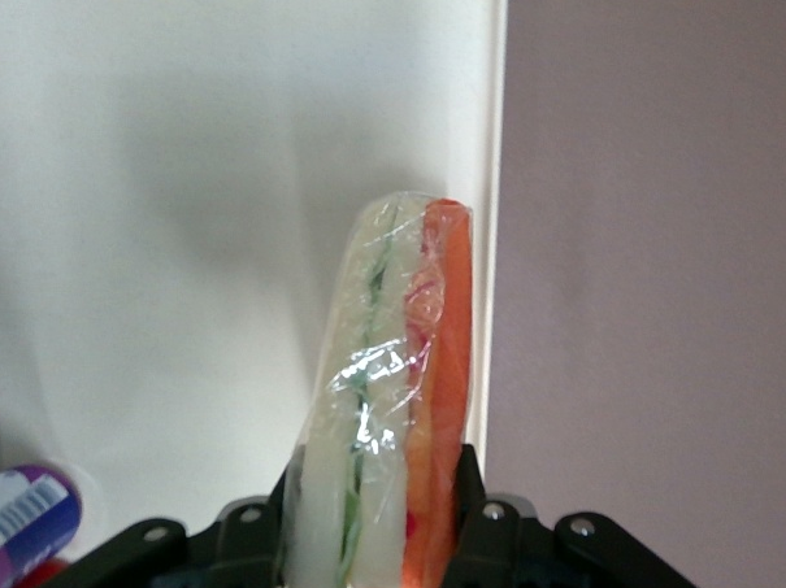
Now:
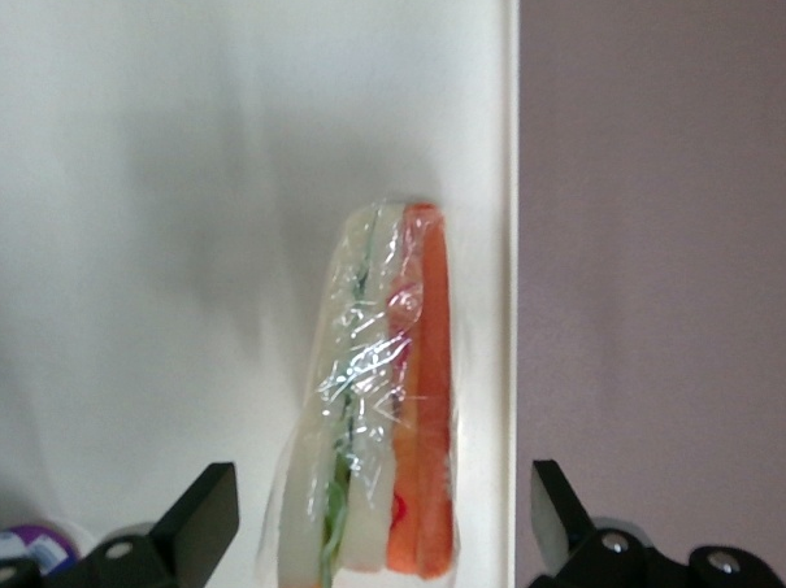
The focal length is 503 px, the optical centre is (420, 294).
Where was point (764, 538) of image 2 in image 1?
[705, 494]
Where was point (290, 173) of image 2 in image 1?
[287, 143]
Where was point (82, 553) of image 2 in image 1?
[84, 494]
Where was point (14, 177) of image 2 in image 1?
[20, 134]
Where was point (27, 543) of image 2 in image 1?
[31, 481]
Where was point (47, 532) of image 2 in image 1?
[48, 472]
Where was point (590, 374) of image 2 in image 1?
[558, 342]
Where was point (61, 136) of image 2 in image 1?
[66, 97]
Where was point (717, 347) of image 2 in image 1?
[674, 322]
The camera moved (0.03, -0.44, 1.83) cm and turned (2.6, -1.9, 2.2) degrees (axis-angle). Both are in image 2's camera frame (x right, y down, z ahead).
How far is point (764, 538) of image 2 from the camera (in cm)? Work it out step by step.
Match in image 1: (705, 494)
Lens distortion: small
Without the rotation = (705, 494) rotated by (-2.6, 1.9, -2.2) degrees = (742, 513)
Disparity in y = 513 - 538 = -25 px
Pixels from centre = 513 - 294 = 219 px
Depth = (focal length × move down - pixels from centre × move ahead) / disparity = (503 × (-0.44) - 219 × 1.83) / (-25) = (-221.32 - 400.77) / (-25) = -622.09 / (-25) = 24.9 cm
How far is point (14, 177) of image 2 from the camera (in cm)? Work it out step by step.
Match in image 1: (20, 134)
Lens distortion: small
Without the rotation = (20, 134) rotated by (-2.6, 1.9, -2.2) degrees = (46, 177)
Disparity in x = 46 - 14 = 32 px
Pixels from centre = 46 - 420 = -374 px
Depth = (focal length × move right - pixels from centre × move ahead) / disparity = (503 × 0.03 - (-374) × 1.83) / 32 = (15.09 - (-684.42)) / 32 = 699.51 / 32 = 21.9 cm
